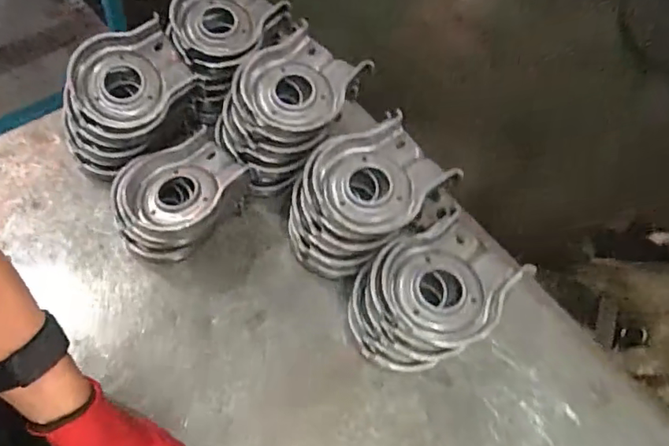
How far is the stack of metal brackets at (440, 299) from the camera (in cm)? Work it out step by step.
Opposite edges: (477, 233), (375, 365)
True size ≈ 16.1 cm
Apparent size = √((477 − 375)² + (365 − 233)²) = 167 px
Focal length ≈ 530 px
Depth = focal length × true size / apparent size = 530 × 16.1 / 167 = 51.1 cm
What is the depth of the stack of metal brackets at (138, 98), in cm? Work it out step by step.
Opposite edges: (70, 149), (194, 73)
True size ≈ 16.2 cm
Apparent size = √((194 − 70)² + (149 − 73)²) = 145 px
Depth = focal length × true size / apparent size = 530 × 16.2 / 145 = 59.2 cm
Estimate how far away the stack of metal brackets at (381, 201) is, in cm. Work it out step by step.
Opposite edges: (293, 253), (413, 140)
True size ≈ 16.9 cm
Apparent size = √((413 − 293)² + (253 − 140)²) = 165 px
Depth = focal length × true size / apparent size = 530 × 16.9 / 165 = 54.3 cm
